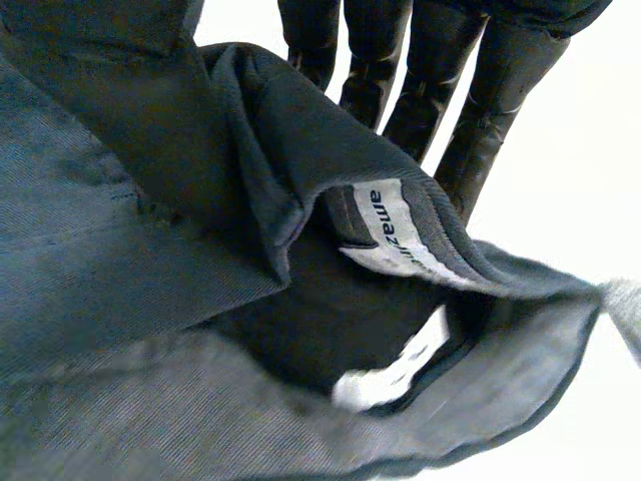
the surface at 518,232 range from camera: 0.424 meters
the surface at 571,201 distance from viewpoint: 0.511 meters
the surface at 610,44 observed depth: 0.476 meters
the surface at 551,92 depth from viewpoint: 0.517 meters
